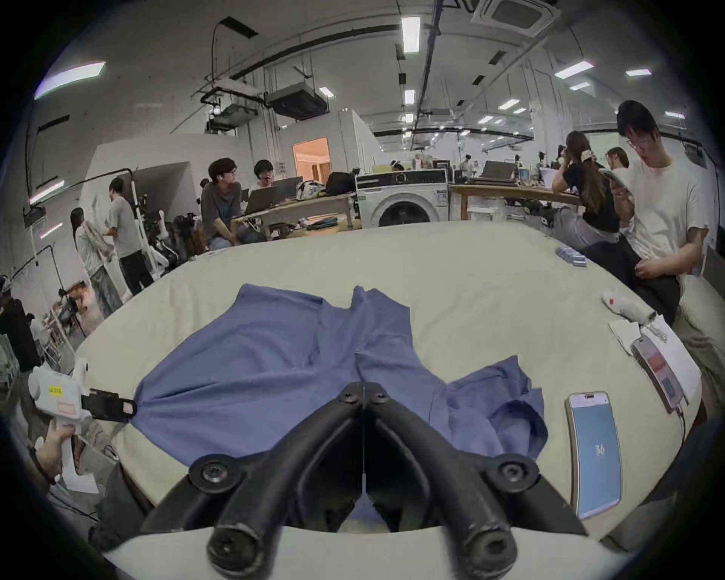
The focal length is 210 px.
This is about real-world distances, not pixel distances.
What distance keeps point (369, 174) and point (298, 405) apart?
1.354 m

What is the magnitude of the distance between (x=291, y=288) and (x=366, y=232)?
584 millimetres

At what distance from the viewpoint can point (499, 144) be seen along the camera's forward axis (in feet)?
18.169

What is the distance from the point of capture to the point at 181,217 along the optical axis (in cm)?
344.5

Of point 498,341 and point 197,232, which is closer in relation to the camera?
point 498,341

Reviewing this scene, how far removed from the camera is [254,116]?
13.432 feet

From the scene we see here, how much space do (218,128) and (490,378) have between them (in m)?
6.995

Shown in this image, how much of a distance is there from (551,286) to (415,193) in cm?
106.6

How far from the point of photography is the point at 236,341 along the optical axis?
33.0 centimetres

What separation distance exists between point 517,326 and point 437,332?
0.445ft

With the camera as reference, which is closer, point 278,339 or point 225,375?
point 225,375

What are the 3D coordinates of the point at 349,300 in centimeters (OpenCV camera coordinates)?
(-2.7, 2.0, 42.6)

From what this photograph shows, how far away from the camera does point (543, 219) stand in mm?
2858

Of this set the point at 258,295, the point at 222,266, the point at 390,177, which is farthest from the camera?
the point at 390,177

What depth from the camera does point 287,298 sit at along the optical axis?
434mm

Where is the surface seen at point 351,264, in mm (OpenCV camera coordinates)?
(-30, -71, 597)

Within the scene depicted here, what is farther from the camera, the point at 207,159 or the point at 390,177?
the point at 207,159

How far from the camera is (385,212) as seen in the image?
135.7 centimetres

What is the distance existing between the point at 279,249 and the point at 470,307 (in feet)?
2.688

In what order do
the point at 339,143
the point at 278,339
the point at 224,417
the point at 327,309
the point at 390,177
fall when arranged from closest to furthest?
the point at 224,417 → the point at 278,339 → the point at 327,309 → the point at 390,177 → the point at 339,143

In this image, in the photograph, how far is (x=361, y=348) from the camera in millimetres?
286

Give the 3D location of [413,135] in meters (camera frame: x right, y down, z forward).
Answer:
(1.846, -5.575, 6.318)

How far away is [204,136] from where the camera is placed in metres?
3.385
